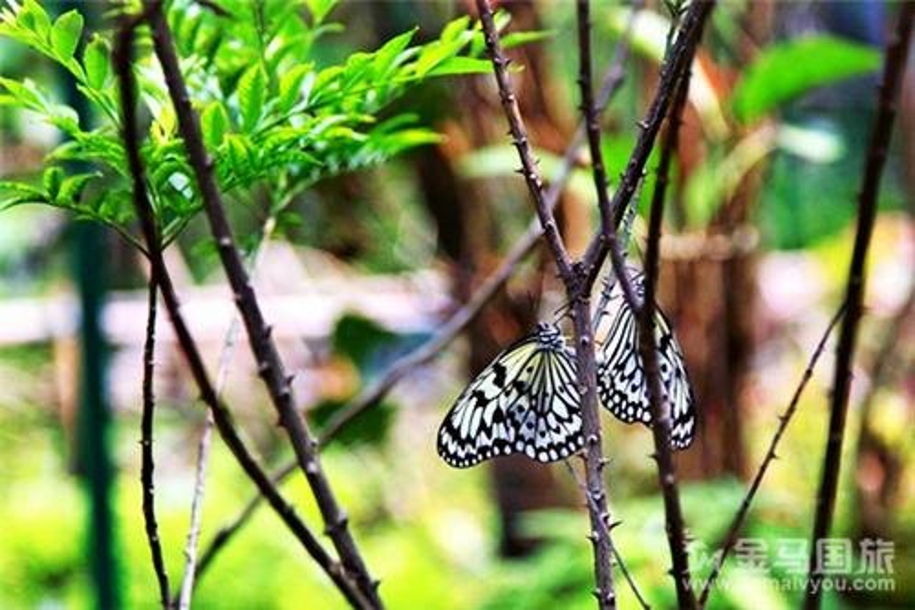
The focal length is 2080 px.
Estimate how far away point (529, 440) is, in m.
0.983
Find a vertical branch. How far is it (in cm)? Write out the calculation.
Location: (207, 440)
Endpoints: (178, 609), (269, 217)
Size in pixels = sqrt((269 - 178)^2 + (609 - 217)^2) = 402 px
Physical size: about 20.6 cm
Distance = focal length * physical size / size in pixels = 2080 * 20.6 / 402 = 106.6 cm
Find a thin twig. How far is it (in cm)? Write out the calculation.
Location: (654, 363)
Endpoints: (681, 605), (698, 33)
Size in pixels = sqrt((698 - 681)^2 + (605 - 33)^2) = 572 px
Physical size: about 23.9 cm
Distance = focal length * physical size / size in pixels = 2080 * 23.9 / 572 = 86.9 cm
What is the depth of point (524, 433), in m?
0.988
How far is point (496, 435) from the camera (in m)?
0.986
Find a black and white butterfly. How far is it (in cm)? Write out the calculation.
Location: (634, 378)
Endpoints: (615, 288), (678, 447)
Size in pixels = sqrt((678 - 615)^2 + (447 - 288)^2) = 171 px
Physical size: about 8.2 cm
Distance = focal length * physical size / size in pixels = 2080 * 8.2 / 171 = 99.7 cm
